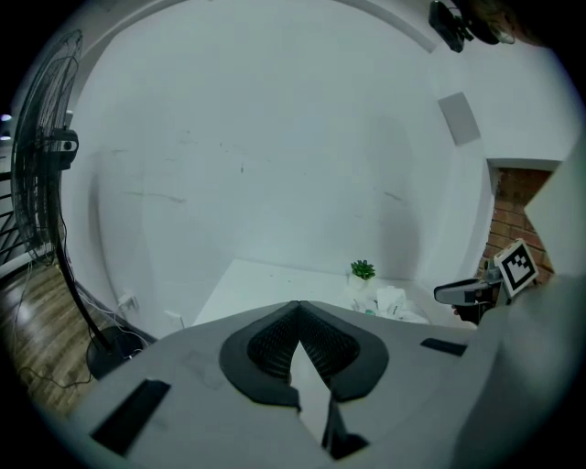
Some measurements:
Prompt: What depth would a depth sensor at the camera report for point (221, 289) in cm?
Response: 25.2cm.

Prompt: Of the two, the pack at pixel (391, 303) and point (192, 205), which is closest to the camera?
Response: The pack at pixel (391, 303).

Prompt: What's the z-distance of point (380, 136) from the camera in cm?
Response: 33.7cm.

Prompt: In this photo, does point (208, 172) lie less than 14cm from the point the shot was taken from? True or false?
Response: False.

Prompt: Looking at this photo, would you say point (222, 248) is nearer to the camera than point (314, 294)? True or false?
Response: False.

